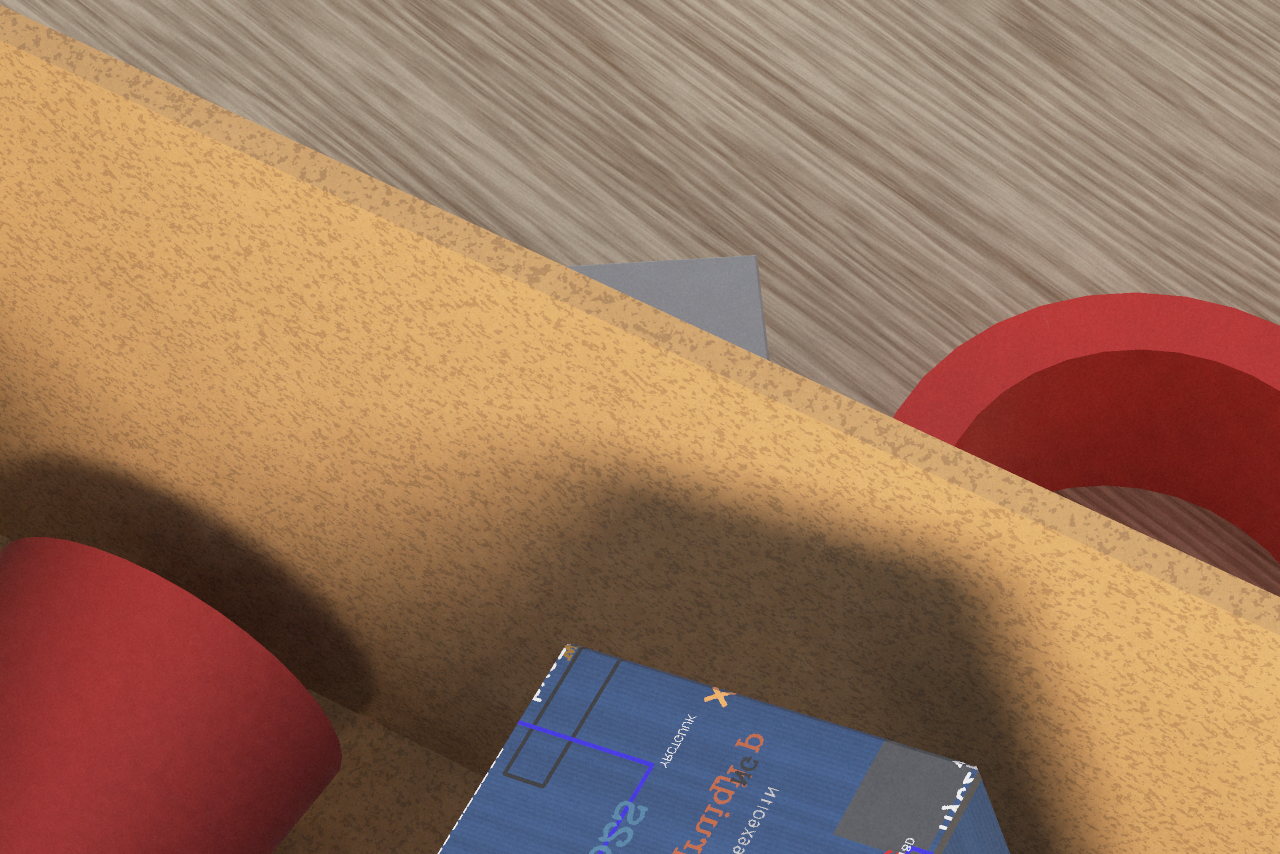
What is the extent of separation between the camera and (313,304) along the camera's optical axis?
0.528m

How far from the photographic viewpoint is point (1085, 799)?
1.744ft

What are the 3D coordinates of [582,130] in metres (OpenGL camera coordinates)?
(-0.011, 0.058, -0.713)

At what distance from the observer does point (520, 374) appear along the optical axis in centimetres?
51.4

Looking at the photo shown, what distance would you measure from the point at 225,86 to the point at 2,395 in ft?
0.410

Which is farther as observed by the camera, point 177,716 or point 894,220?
point 894,220

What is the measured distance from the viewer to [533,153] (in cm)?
71.0

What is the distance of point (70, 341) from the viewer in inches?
22.83

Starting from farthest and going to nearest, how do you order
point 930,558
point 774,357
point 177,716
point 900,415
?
1. point 774,357
2. point 900,415
3. point 177,716
4. point 930,558

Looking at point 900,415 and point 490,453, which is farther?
point 900,415

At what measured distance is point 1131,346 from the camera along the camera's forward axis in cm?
63.3

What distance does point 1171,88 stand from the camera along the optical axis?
0.721m

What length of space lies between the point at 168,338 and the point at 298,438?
2.5cm

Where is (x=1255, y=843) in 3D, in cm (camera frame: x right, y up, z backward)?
(8.7, -5.9, -51.6)

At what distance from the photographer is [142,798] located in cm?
57.2

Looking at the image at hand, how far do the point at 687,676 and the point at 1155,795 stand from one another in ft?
0.267

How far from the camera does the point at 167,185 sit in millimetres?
521

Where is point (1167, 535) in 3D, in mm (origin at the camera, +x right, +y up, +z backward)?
(97, -20, -670)

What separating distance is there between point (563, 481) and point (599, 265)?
115mm

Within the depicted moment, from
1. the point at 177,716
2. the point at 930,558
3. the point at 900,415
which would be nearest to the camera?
the point at 930,558

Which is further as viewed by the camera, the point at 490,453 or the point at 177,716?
the point at 177,716

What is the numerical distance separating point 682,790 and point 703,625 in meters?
0.090

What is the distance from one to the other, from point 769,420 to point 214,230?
91mm
